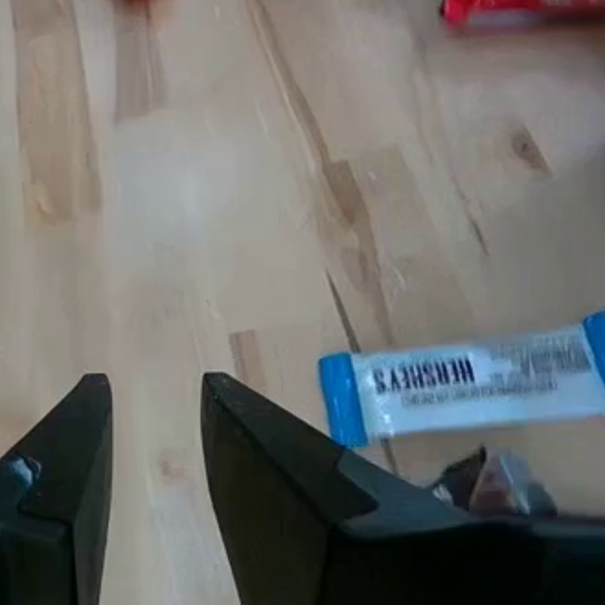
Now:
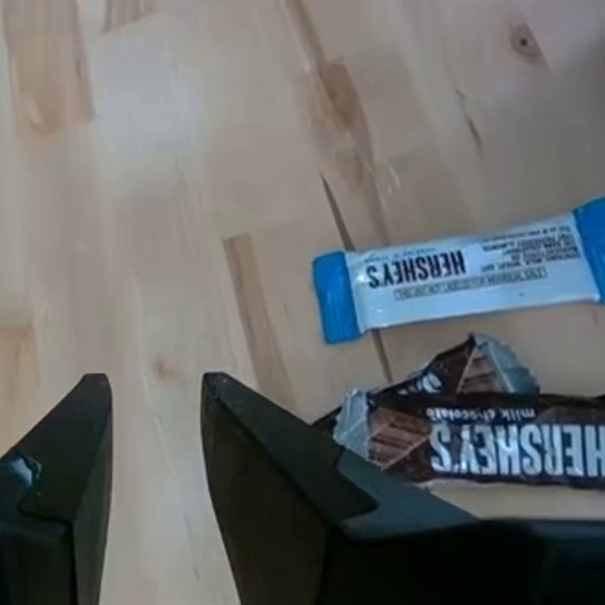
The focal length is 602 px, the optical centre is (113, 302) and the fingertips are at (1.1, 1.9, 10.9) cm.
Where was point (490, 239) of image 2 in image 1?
[497, 348]
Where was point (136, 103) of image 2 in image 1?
[144, 195]
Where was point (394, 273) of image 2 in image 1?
[401, 378]
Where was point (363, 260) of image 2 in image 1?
[369, 363]
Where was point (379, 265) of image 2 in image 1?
[386, 369]
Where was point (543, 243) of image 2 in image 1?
[552, 354]
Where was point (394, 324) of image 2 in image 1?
[402, 432]
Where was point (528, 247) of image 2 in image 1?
[537, 357]
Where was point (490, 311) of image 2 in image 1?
[501, 423]
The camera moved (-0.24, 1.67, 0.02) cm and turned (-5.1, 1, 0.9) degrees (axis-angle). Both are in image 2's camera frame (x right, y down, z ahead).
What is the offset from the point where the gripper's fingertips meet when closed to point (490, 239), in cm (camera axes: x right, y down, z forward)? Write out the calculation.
Same point in image 1: (497, 348)
Lens distortion: small
Corrected for the turn = (497, 348) rotated by (5.1, -1, -0.9) degrees = (482, 288)
Shift in y = 288 - 239 = 49 px
Pixels from centre = 288 - 302 = -14 px
Depth = (focal length · move down - pixels from centre · move ahead) / shift = (602 · 1.67 - (-14) · 0.02) / 49 = (1005.34 - (-0.28)) / 49 = 1005.62 / 49 = 20.5 cm
Right of the camera ≈ 13.0 cm
Down from the camera ≈ -2.1 cm
Offset = (right, down, depth) - fingertips = (13.0, -2.1, 20.5) - (1.1, 1.9, 10.9) = (11.9, -4.0, 9.6) cm
Between the fingers? no
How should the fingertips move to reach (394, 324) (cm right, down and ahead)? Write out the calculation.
Same point in image 1: (402, 432)
Lens distortion: small
Corrected for the turn = (402, 432) rotated by (5.1, -1, -0.9) degrees = (387, 372)
Shift in y = 372 - 324 = 48 px
Pixels from centre = 372 - 302 = 70 px
Depth = (focal length · move down - pixels from centre · move ahead) / shift = (602 · 1.67 - 70 · 0.02) / 48 = (1005.34 - 1.4) / 48 = 1003.94 / 48 = 20.9 cm
Right of the camera = (x - centre x) · depth / focal length = (394 - 113) · 20.9 / 602 = 9.8 cm
Down from the camera = (y - centre y) · depth / focal length = (324 - 302) · 20.9 / 602 = 0.8 cm
Offset = (right, down, depth) - fingertips = (9.8, 0.8, 20.9) - (1.1, 1.9, 10.9) = (8.7, -1.1, 10.0) cm
Between the fingers? no
